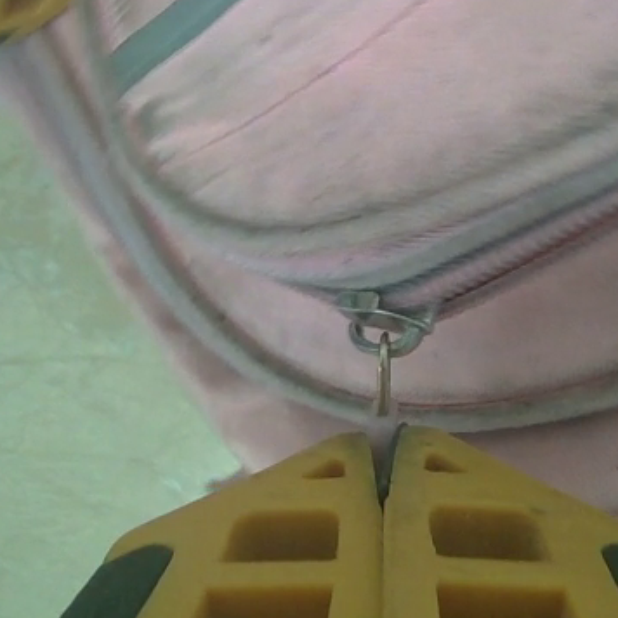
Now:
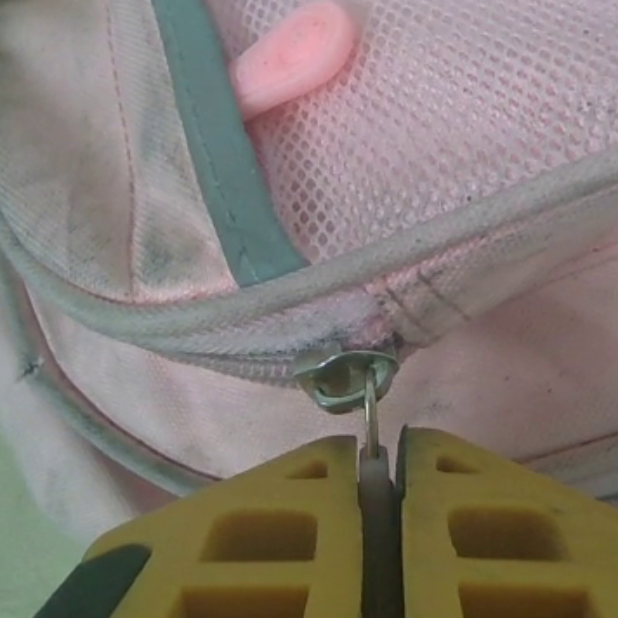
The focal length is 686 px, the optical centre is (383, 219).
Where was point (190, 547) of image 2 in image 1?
on the gripper
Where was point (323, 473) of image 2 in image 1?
on the gripper
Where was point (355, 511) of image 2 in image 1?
on the gripper
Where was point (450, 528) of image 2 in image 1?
on the gripper
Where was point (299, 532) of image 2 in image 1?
on the gripper
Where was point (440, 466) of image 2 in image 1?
on the gripper
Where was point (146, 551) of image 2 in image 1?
on the gripper
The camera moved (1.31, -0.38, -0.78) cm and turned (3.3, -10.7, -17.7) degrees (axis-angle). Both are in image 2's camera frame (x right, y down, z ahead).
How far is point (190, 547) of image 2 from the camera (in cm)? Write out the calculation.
Match in image 1: it moves with the camera, so can't triangulate
Depth ~ 6.4 cm
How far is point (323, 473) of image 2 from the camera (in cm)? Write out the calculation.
Match in image 1: it moves with the camera, so can't triangulate
Depth ~ 8.1 cm
